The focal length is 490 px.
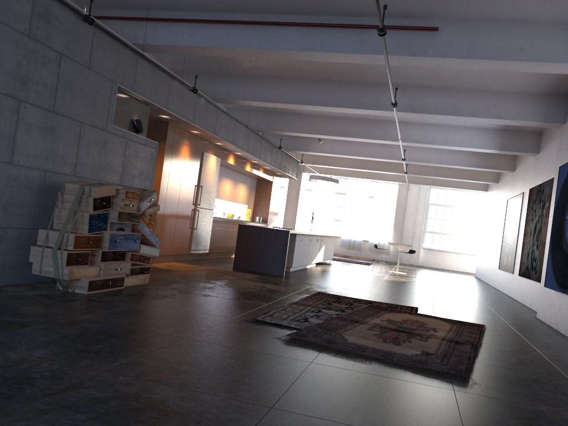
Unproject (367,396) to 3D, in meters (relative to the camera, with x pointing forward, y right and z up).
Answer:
(3.27, 0.42, -1.15)

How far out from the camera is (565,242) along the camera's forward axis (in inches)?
303

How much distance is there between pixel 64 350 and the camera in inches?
134

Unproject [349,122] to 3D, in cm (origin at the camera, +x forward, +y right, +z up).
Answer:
(1243, 112, 257)

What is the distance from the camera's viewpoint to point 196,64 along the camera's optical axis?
9627 millimetres

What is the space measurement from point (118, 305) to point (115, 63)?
3.54 meters

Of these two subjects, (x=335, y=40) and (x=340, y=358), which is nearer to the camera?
(x=340, y=358)

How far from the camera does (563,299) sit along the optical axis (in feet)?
24.4

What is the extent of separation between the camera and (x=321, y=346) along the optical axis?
444 centimetres

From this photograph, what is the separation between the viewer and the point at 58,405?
250 centimetres

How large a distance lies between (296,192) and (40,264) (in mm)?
16415

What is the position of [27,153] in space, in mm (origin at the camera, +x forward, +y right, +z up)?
(5501, -3108, 788)

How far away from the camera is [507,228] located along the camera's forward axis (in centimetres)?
1422

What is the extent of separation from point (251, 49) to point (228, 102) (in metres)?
3.53

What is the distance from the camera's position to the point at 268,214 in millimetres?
16157

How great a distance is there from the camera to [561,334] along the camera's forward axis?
7158 millimetres

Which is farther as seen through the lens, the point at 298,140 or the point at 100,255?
the point at 298,140

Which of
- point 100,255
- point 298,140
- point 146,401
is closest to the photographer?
point 146,401

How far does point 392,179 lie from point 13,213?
55.4 ft

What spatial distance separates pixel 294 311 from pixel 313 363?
7.18ft

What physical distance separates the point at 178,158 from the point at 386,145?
291 inches

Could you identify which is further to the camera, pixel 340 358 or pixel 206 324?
pixel 206 324

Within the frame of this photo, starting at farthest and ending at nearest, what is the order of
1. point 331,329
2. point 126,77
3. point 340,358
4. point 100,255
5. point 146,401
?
point 126,77 → point 100,255 → point 331,329 → point 340,358 → point 146,401
